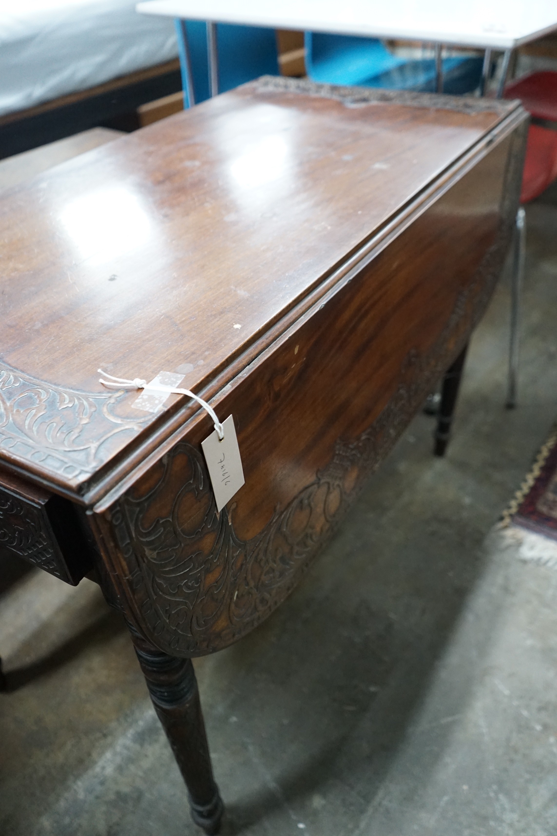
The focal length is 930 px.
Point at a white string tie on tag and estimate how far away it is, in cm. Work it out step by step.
Pixel: (160, 389)
Edge pixels: (97, 370), (220, 424)
Apparent size = √((220 − 97)² + (424 − 370)²) = 134 px
True size ≈ 13.2 cm
Depth = focal length × true size ÷ apparent size = 930 × 13.2 ÷ 134 = 91.6 cm
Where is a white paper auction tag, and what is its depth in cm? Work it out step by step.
Pixel: (224, 463)
Edge pixels: (223, 421), (224, 506)
Apparent size = √((224 − 223)² + (506 − 421)²) = 85 px
True size ≈ 8.4 cm
Depth = focal length × true size ÷ apparent size = 930 × 8.4 ÷ 85 = 91.9 cm
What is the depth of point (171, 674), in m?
1.02
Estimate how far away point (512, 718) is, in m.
1.29
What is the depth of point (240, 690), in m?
1.34
